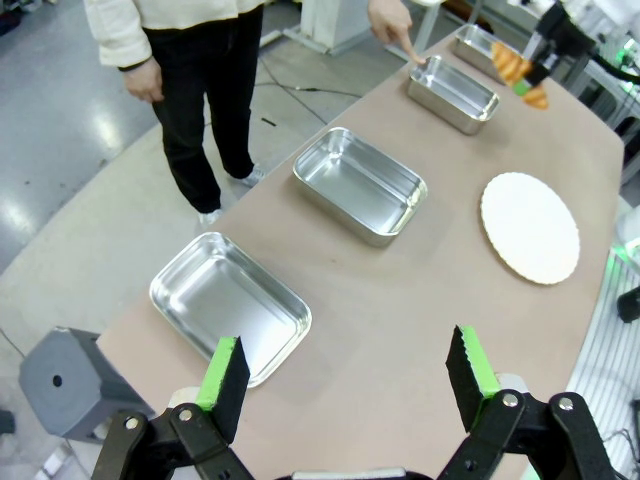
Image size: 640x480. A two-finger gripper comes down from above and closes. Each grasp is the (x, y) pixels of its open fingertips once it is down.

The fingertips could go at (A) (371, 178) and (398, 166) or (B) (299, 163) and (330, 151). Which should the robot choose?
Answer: A

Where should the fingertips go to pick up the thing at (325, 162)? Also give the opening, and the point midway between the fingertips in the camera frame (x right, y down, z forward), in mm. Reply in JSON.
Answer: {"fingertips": [[392, 220], [409, 233]], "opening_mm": 31, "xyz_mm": [123, -28, 539]}

